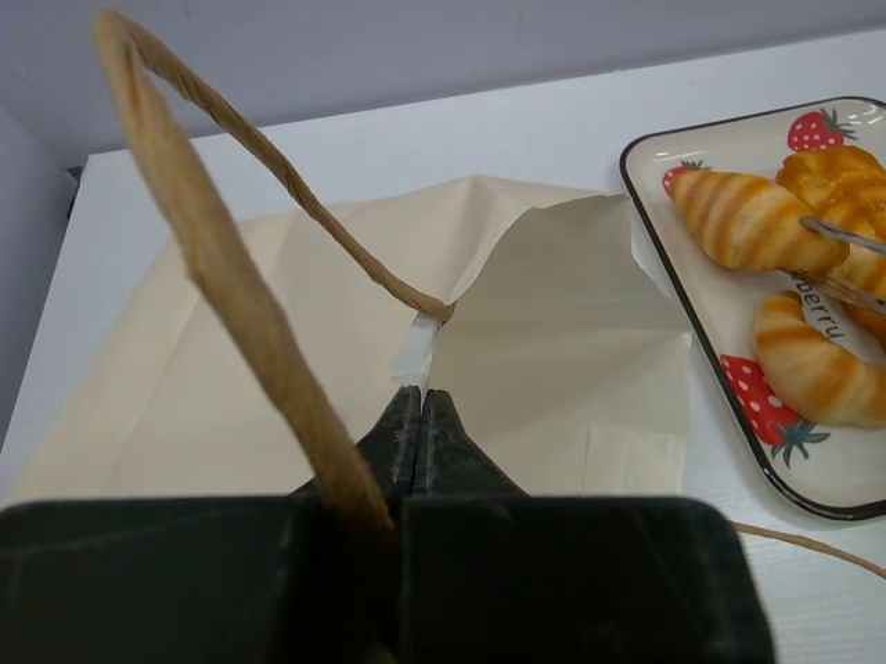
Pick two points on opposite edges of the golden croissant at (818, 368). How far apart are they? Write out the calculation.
Real size ≈ 5.0 cm
Opposite edges: (788, 405), (838, 346)
Apparent size = √((838 − 788)² + (405 − 346)²) = 77 px
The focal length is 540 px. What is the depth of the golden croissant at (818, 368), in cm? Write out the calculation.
Depth = focal length × real size ÷ apparent size = 540 × 5.0 ÷ 77 = 35.1 cm
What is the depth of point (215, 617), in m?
0.030
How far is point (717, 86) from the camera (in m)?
0.550
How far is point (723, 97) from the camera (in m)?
0.542
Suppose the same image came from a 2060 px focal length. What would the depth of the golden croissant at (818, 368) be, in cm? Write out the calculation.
Depth = focal length × real size ÷ apparent size = 2060 × 5.0 ÷ 77 = 133.8 cm
